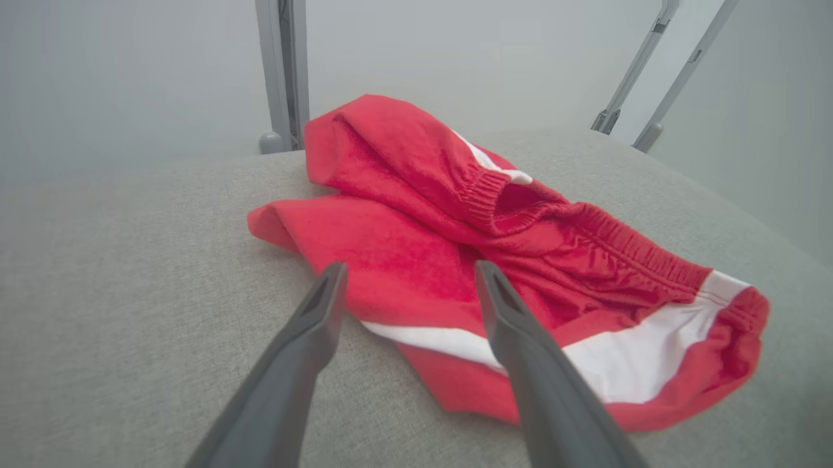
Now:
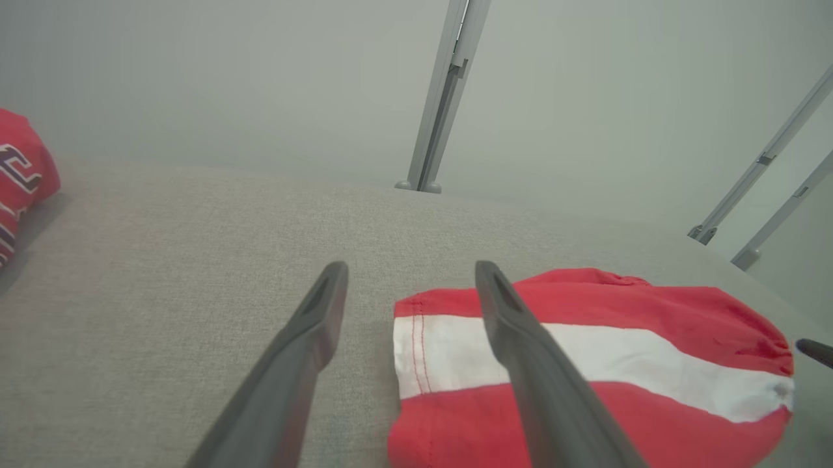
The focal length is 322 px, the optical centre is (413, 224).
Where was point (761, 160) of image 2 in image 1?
[656, 28]
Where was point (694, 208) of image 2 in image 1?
[597, 93]
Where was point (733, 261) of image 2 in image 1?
[636, 144]
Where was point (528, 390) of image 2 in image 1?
on the gripper
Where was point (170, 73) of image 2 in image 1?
out of view
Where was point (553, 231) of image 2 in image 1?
hidden
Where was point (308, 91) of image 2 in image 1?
[72, 40]
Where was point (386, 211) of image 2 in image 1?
[180, 220]
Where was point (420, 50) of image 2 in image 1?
out of view
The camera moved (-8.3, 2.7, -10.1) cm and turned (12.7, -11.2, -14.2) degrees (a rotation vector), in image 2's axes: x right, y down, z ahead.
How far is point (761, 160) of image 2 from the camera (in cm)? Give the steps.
Match in image 1: (656, 28)
Lens distortion: too large to triangulate
Estimated depth ~ 88.3 cm
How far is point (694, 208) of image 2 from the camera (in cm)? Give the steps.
Match in image 1: (597, 93)
Lens distortion: too large to triangulate
Estimated depth ~ 96.5 cm
